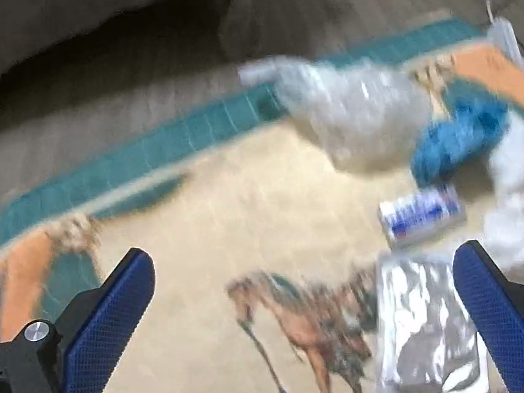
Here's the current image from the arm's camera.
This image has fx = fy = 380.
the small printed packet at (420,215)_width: 3.2 cm
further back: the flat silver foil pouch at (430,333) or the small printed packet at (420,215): the small printed packet
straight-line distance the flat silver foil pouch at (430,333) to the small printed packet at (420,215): 7.7 cm
